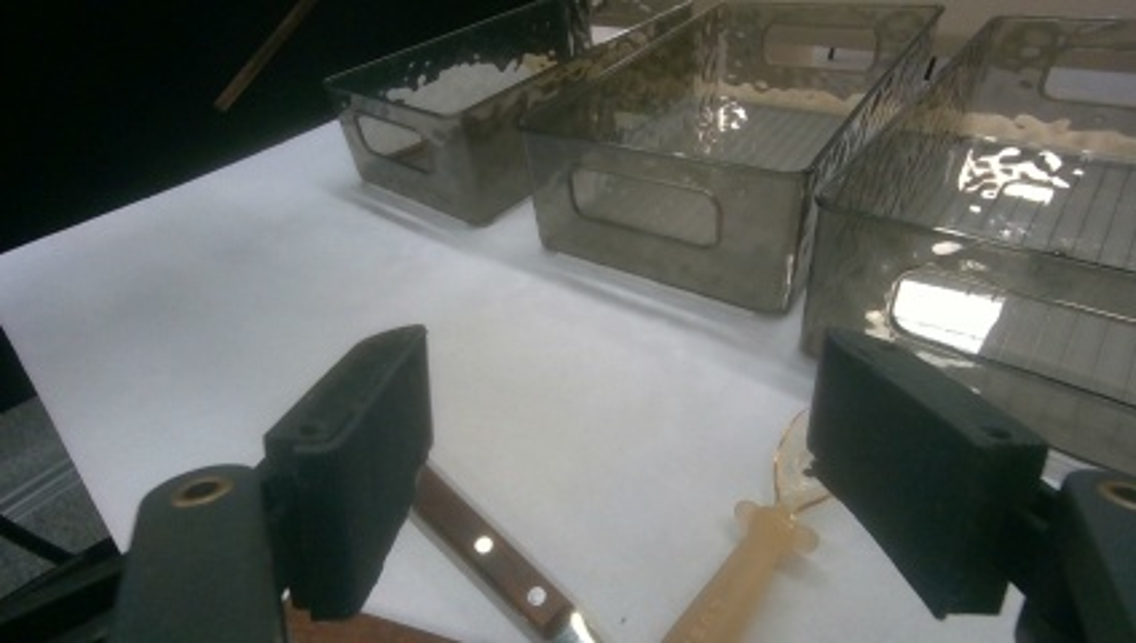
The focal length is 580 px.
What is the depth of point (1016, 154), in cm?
36.7
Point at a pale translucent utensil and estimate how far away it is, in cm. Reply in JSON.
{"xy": [770, 545], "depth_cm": 18.7}
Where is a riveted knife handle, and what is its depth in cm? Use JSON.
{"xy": [475, 542], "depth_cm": 20.5}
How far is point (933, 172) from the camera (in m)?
0.35
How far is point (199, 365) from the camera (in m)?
0.31
